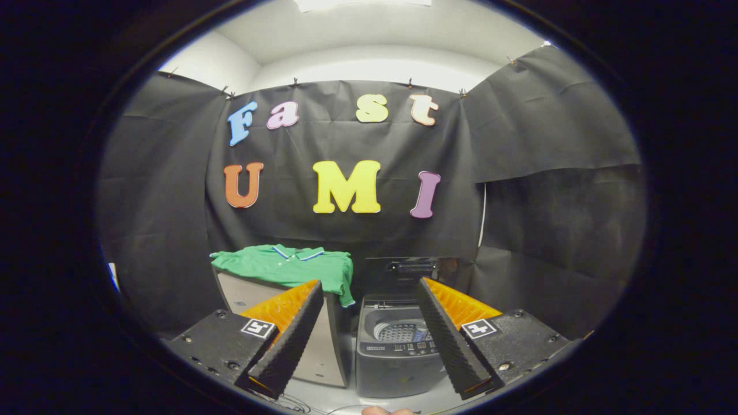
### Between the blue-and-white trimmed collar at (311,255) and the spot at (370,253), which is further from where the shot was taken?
The spot at (370,253).

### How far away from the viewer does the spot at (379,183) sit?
~94.8 cm.

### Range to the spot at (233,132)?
~83.0 cm.

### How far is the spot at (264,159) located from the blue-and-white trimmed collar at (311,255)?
~74.6 cm.

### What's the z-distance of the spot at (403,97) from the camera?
~91.1 cm.

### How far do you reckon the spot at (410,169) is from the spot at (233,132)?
~116.4 cm.

